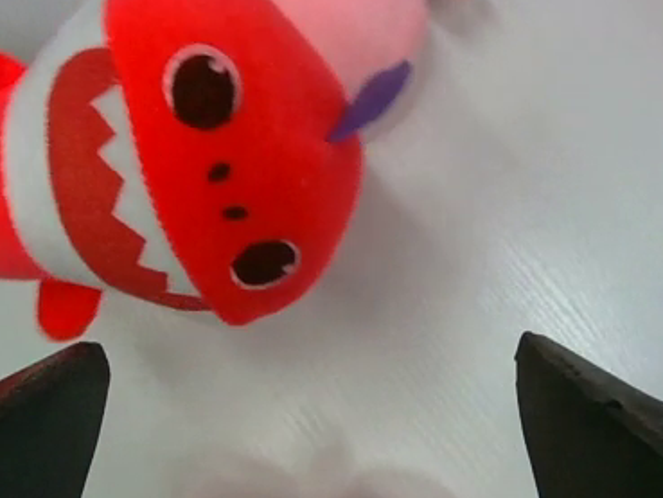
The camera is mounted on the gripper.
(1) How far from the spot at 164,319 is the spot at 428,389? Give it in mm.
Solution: Roughly 144 mm
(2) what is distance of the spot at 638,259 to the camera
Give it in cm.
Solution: Roughly 34.7 cm
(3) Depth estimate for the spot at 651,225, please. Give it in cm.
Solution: Roughly 34.7 cm
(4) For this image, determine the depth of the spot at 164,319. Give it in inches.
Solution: Roughly 15.0 in
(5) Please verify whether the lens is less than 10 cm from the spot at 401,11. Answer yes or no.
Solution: No
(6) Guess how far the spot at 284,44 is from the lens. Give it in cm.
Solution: Roughly 22.7 cm
